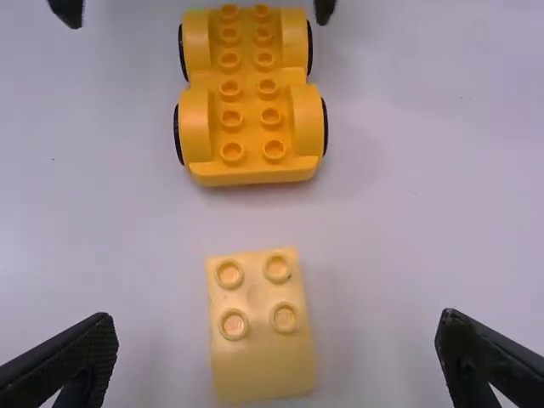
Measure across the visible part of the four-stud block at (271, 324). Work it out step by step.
Physical span ≈ 3.2 cm
Edge pixels: (210, 332), (309, 320)
Span in pixels = √((309 − 210)² + (332 − 320)²) = 100 px
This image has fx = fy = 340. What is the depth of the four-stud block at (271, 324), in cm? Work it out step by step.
Depth = focal length × physical span ÷ span in pixels = 340 × 3.2 ÷ 100 = 10.9 cm
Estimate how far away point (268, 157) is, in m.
0.128
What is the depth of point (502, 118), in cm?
16.7
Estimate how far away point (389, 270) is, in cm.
13.4
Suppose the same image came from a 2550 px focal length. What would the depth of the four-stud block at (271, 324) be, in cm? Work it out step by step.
Depth = focal length × physical span ÷ span in pixels = 2550 × 3.2 ÷ 100 = 81.6 cm
